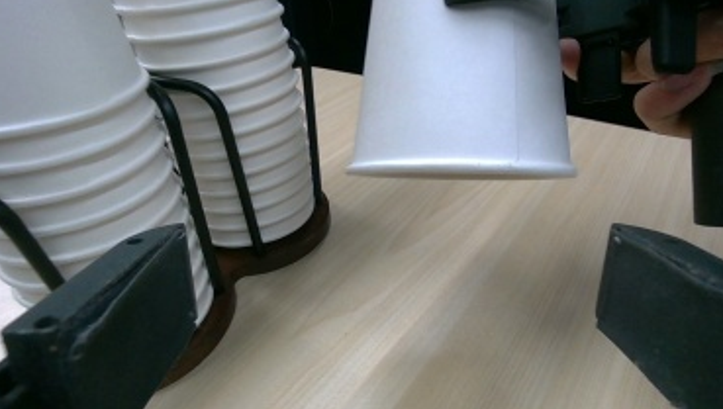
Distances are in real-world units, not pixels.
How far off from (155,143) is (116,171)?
0.082 feet

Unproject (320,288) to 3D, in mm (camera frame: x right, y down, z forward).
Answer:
(-26, 53, 265)

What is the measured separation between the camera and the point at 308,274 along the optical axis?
0.907ft

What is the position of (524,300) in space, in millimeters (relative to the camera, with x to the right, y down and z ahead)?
(95, 56, 247)

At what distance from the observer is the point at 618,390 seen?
199 mm

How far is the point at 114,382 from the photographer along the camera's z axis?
0.062 meters

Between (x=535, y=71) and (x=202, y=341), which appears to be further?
(x=202, y=341)

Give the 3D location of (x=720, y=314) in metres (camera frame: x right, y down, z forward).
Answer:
(0.053, 0.016, 0.062)

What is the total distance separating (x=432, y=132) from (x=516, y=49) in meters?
0.038

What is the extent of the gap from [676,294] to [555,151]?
85 mm

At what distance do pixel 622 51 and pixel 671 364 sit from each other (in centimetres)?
16.4

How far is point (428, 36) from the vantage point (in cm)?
14.2

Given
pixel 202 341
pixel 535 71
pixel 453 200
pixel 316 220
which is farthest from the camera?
pixel 453 200

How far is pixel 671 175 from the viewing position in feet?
1.135

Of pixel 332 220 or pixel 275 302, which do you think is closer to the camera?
pixel 275 302

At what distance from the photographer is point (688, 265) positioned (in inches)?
2.66

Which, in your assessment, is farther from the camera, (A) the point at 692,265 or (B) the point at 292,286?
(B) the point at 292,286

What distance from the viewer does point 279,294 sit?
263mm

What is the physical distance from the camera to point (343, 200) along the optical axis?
34.2 centimetres

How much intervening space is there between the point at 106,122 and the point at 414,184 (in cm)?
24.0

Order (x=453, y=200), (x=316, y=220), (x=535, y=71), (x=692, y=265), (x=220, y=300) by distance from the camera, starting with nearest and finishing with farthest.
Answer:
(x=692, y=265) → (x=535, y=71) → (x=220, y=300) → (x=316, y=220) → (x=453, y=200)

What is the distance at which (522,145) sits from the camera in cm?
14.0

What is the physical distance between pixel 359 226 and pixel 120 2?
0.195 metres
